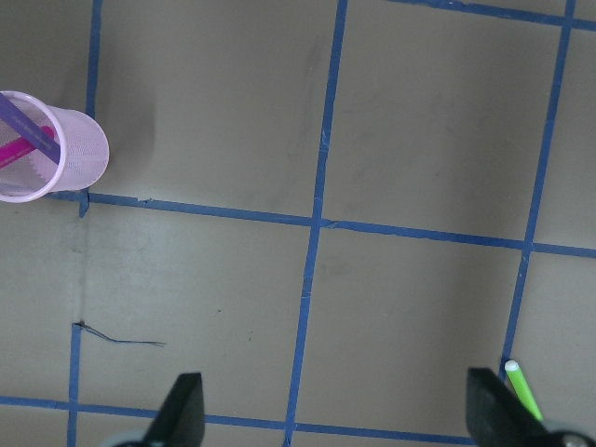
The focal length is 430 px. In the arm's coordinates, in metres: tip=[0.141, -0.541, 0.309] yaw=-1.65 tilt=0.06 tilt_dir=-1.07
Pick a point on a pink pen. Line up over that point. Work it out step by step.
Pink pen: pixel (17, 148)
Where the gripper would land: (300, 256)
Gap right in the image ≈ -0.246 m
Gap up in the image ≈ 0.115 m
Image right, in the arm's axes = (cos(yaw), sin(yaw)) = (cos(-1.65), sin(-1.65)) = (-0.079, -0.997)
Image up, in the arm's axes = (-sin(yaw), cos(yaw)) = (0.997, -0.079)
Move = gap right × image right + gap up × image up = -0.246 × (-0.079, -0.997) + 0.115 × (0.997, -0.079) = (0.134, 0.236) m
Goal = tip + move = (0.141, -0.541) + (0.134, 0.236) = (0.275, -0.305) m
Length of the move = √(0.134² + 0.236²) = 0.271 m
Already lined up (within 0.02 m)? 0.271 ≥ 0.02, so no
